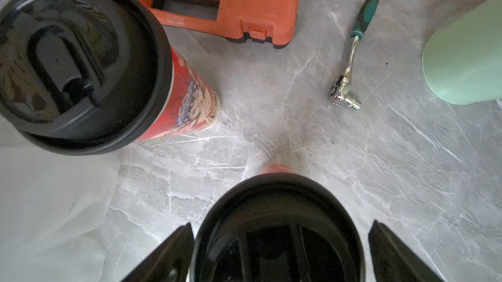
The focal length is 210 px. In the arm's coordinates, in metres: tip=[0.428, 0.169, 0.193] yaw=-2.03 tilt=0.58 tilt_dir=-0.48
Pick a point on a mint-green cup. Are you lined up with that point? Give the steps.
Mint-green cup: at (497, 42)
Spot straight below the gripper: (277, 237)
Offset right in the image: about 0.205 m
Offset up in the image: about 0.129 m
Image right, in the arm's axes = (cos(yaw), sin(yaw)) = (cos(-2.03), sin(-2.03)) = (-0.443, -0.896)
Image up, in the arm's axes = (-sin(yaw), cos(yaw)) = (0.896, -0.443)
Move = offset right * image right + offset up * image up = 0.205 * (-0.443, -0.896) + 0.129 * (0.896, -0.443) = (0.025, -0.241) m
New position = tip + move = (0.428, 0.169) + (0.025, -0.241) = (0.453, -0.072) m
Length of the move = sqrt(0.025^2 + (-0.241)^2) = 0.242 m
Lined up (within 0.02 m)? 0.242 >= 0.02, so no
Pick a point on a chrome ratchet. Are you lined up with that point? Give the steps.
Chrome ratchet: at (340, 90)
Spot straight below the gripper: (277, 237)
Offset right in the image: about 0.080 m
Offset up in the image: about 0.105 m
Image right, in the arm's axes = (cos(yaw), sin(yaw)) = (cos(-2.03), sin(-2.03)) = (-0.443, -0.896)
Image up, in the arm's axes = (-sin(yaw), cos(yaw)) = (0.896, -0.443)
Move = offset right * image right + offset up * image up = 0.080 * (-0.443, -0.896) + 0.105 * (0.896, -0.443) = (0.059, -0.118) m
New position = tip + move = (0.428, 0.169) + (0.059, -0.118) = (0.487, 0.051) m
Length of the move = sqrt(0.059^2 + (-0.118)^2) = 0.132 m
Lined up (within 0.02 m)? 0.132 >= 0.02, so no
